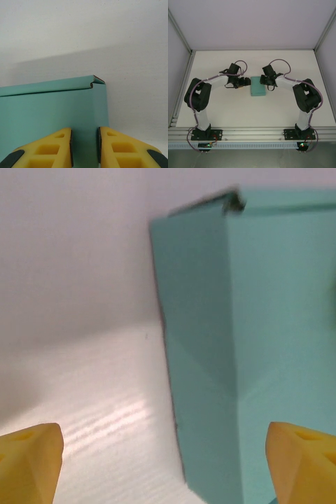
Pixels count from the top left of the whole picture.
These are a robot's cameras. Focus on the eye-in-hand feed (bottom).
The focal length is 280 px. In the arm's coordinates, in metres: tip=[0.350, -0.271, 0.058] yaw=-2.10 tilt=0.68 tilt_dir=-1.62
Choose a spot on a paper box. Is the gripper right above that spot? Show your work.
Paper box: pixel (261, 343)
Spot straight below the gripper: (112, 403)
Error right in the picture ~ 0.041 m
Error up in the picture ~ 0.030 m
Picture right, in the arm's axes = (cos(yaw), sin(yaw)) = (cos(-2.10), sin(-2.10)) = (-0.505, -0.863)
Picture up, in the arm's axes = (-sin(yaw), cos(yaw)) = (0.863, -0.505)
Move = error right * picture right + error up * picture up = 0.041 * (-0.505, -0.863) + 0.030 * (0.863, -0.505) = (0.005, -0.051) m
New position = tip + move = (0.350, -0.271) + (0.005, -0.051) = (0.355, -0.322) m
Length of the move = sqrt(0.005**2 + (-0.051)**2) = 0.051 m
Lined up (within 0.02 m)? 0.051 >= 0.02, so no
